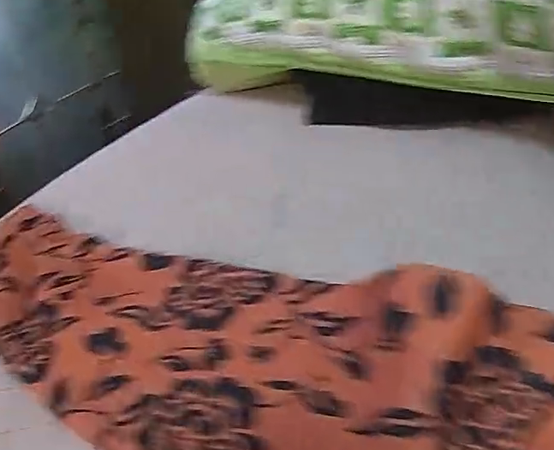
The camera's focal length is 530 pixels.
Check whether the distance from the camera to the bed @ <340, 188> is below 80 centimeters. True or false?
true
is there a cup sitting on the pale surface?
no, there's no cup there
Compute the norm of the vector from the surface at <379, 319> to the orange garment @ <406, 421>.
6.4 centimeters
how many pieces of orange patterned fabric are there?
there's one piece of orange patterned fabric.
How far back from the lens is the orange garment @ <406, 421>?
21.0 centimeters
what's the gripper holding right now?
no gripper is visible in the photo, and nothing looks like it's being held.
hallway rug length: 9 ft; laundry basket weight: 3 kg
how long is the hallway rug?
the hallway rug is 9 ft long.
